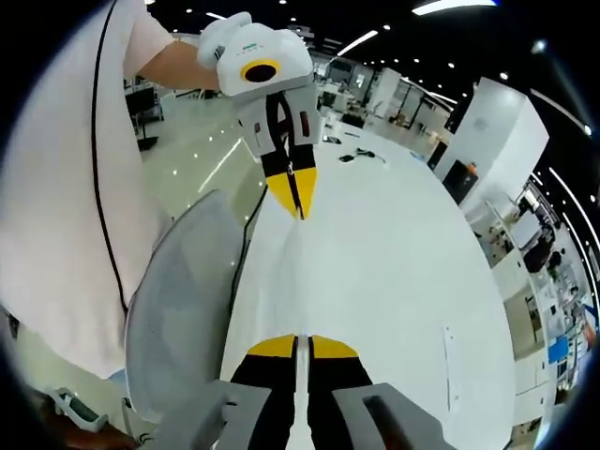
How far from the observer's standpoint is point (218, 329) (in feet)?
1.116

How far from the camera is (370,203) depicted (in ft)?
2.353

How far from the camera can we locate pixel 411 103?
463.5 centimetres

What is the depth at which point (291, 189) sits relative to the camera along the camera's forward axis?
17.1cm

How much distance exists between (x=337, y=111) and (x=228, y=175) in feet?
13.175

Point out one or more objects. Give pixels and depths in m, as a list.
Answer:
- bag (297, 281): 0.445 m

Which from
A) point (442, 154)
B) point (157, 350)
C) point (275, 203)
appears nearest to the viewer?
point (157, 350)

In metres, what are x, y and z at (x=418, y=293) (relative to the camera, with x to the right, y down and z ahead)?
(0.348, 0.154, 0.497)

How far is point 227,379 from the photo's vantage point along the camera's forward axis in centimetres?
27.6

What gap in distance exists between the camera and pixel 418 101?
4.443 meters

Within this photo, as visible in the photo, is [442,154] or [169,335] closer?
[169,335]

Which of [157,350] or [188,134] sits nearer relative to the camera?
[157,350]

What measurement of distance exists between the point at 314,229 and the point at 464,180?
2.621m

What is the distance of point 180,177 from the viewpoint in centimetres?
210.3

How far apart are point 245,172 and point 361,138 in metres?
1.641

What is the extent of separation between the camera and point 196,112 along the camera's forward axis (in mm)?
3623

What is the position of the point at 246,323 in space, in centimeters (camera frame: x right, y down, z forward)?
(-10.8, 16.3, 35.7)

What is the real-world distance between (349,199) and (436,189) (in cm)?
84.7
